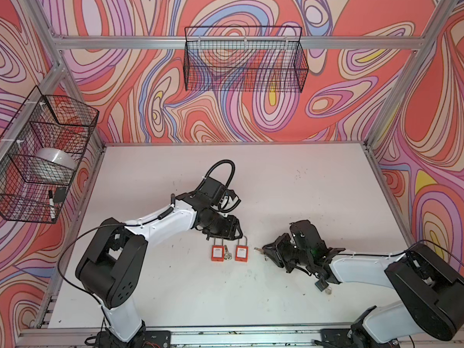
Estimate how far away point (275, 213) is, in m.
1.012
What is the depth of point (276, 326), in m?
0.785
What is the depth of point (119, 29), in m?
0.908
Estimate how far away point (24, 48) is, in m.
0.808
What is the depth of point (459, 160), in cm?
80.6
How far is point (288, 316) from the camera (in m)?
0.809
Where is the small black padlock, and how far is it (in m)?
(321, 284), 0.850 m
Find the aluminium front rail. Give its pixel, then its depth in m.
(56, 347), 0.753 m
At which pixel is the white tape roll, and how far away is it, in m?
(58, 166), 0.716 m
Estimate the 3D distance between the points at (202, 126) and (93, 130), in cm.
44.8
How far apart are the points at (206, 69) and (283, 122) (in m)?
0.401
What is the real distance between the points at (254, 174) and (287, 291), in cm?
45.7
